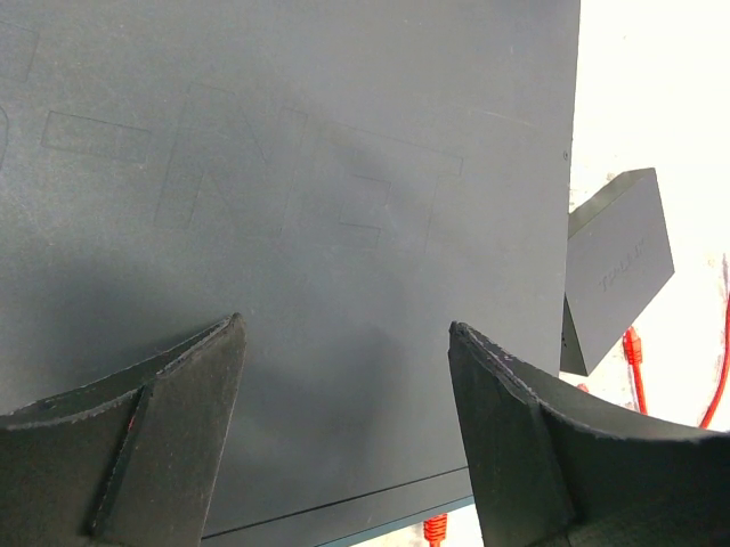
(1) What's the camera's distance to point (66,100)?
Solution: 123 millimeters
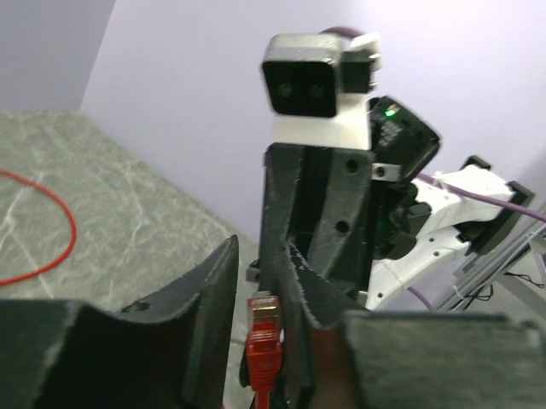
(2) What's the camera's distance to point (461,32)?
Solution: 586 millimeters
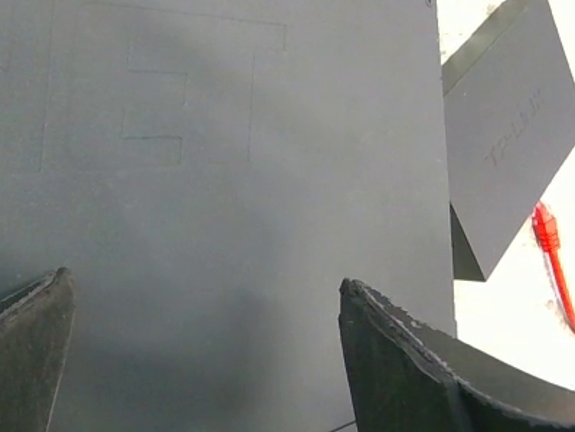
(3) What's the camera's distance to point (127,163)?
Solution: 160 millimeters
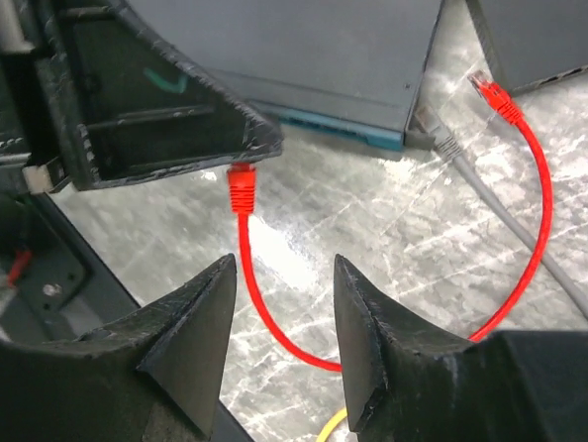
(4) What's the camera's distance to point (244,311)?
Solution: 324 millimeters
